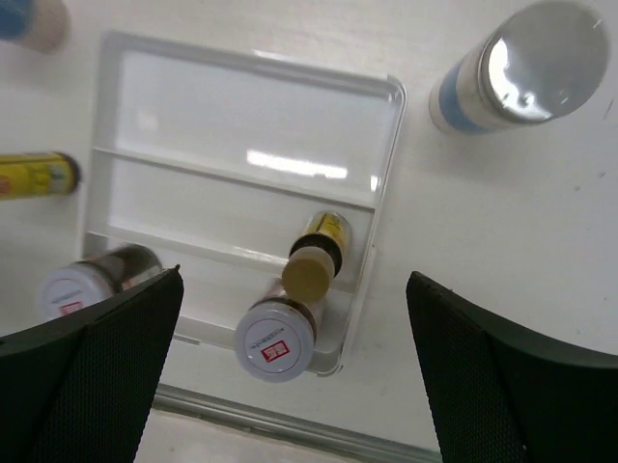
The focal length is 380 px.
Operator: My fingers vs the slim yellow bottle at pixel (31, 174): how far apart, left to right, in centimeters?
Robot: 23.8 centimeters left
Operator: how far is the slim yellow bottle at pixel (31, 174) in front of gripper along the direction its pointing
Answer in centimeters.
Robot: 16.6 centimeters
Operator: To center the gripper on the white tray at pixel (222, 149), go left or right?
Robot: left
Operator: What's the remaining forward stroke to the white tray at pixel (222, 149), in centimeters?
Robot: 21.0 centimeters
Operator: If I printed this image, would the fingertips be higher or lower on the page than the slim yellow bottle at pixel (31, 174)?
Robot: lower
